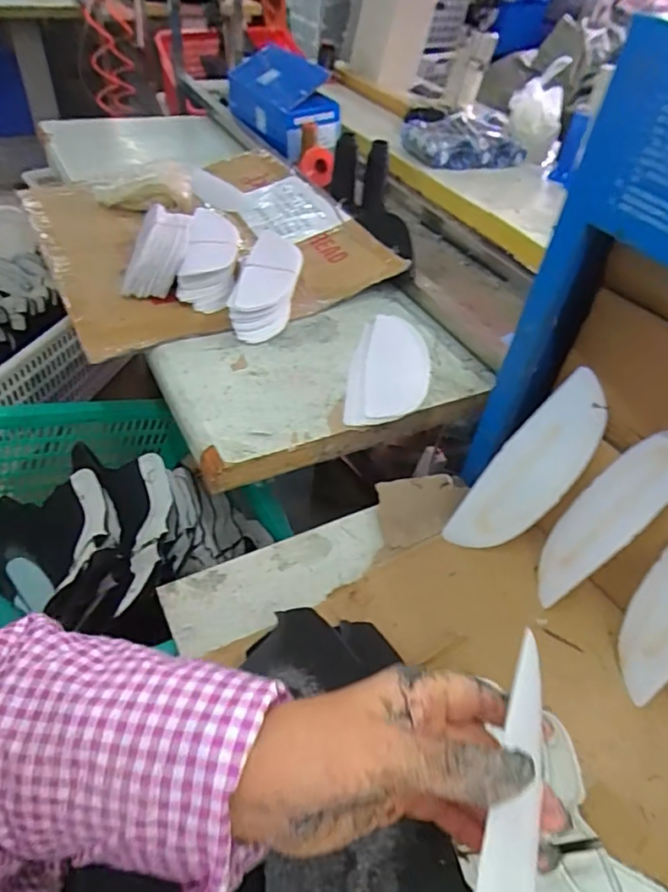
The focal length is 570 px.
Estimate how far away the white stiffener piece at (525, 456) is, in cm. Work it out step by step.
Opposite edges: (593, 372), (451, 543)
Physical span: about 22.8 cm
Apparent span = sqrt((593 - 451)^2 + (543 - 372)^2) = 222 px
Distance from the camera = focal length * physical span / apparent span = 570 * 22.8 / 222 = 58.5 cm
